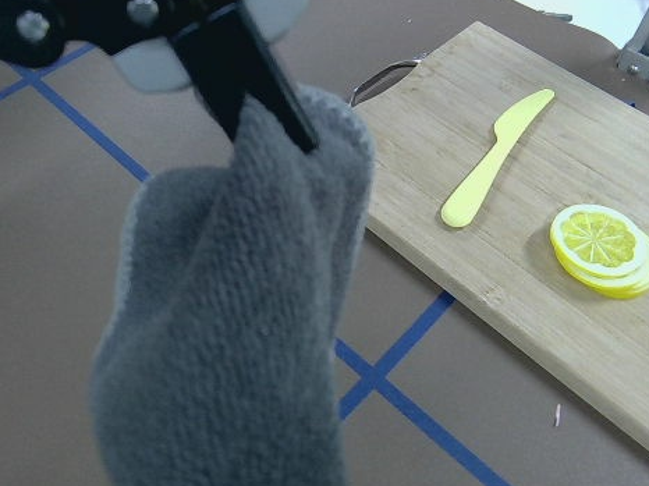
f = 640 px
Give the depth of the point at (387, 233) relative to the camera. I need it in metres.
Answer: 0.459 metres.
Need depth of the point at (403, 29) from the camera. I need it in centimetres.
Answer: That's 61.0 centimetres.
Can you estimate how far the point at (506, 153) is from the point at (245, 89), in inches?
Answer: My estimate is 15.1 inches.
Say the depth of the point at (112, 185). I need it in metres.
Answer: I'd say 0.487 metres.
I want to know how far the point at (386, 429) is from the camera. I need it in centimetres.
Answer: Around 39.0 centimetres.
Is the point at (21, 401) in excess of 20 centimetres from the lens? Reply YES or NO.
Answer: YES
